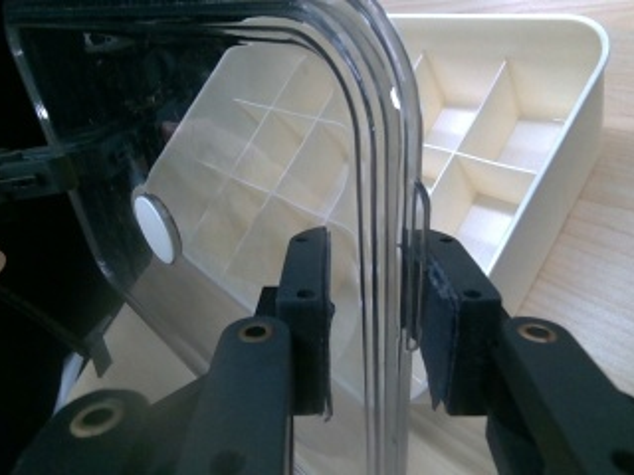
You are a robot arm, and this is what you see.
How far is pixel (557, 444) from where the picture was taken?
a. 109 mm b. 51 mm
b

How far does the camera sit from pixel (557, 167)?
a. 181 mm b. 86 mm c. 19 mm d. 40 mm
a

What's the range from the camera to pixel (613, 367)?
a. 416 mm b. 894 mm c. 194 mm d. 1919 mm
c

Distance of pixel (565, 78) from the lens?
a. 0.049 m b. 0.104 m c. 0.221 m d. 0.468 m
c

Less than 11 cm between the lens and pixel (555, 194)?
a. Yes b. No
b

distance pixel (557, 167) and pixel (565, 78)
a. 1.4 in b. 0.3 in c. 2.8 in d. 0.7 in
c

